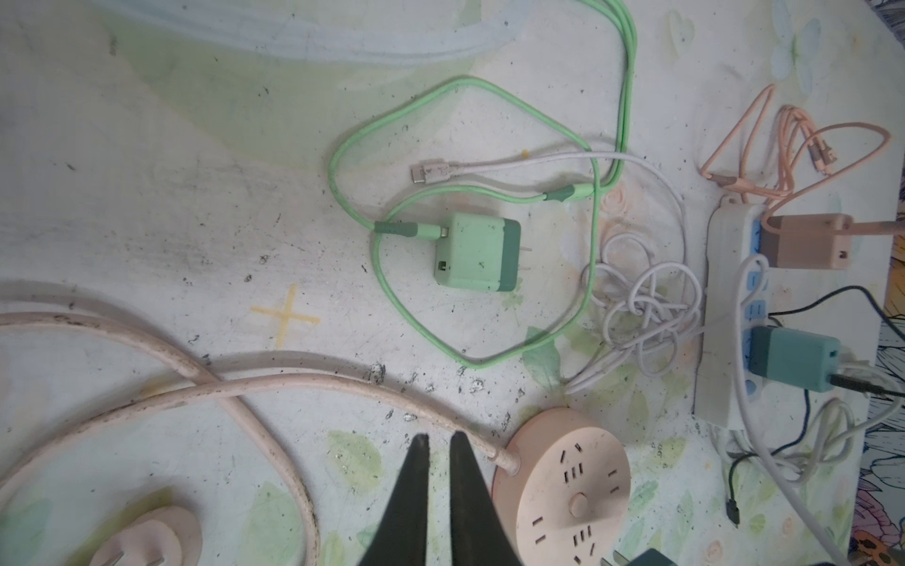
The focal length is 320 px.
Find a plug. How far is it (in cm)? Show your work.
Pixel: (475, 262)
Edge pixels: (436, 247), (518, 256)
Span in pixels = sqrt((518 - 436)^2 + (256 - 247)^2) = 82 px
Physical span: about 4.9 cm
Depth = focal length * physical span / span in pixels = 320 * 4.9 / 82 = 19.1 cm
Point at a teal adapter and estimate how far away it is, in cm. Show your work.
Pixel: (793, 356)
Edge pixels: (787, 383), (798, 330)
Span in pixels = sqrt((798 - 787)^2 + (383 - 330)^2) = 54 px
Physical span: about 4.2 cm
Depth = focal length * physical span / span in pixels = 320 * 4.2 / 54 = 24.9 cm
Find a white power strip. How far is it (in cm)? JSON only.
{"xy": [733, 230], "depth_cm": 28.1}
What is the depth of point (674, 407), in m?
0.295
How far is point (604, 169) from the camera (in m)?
0.248
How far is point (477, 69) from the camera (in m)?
0.203
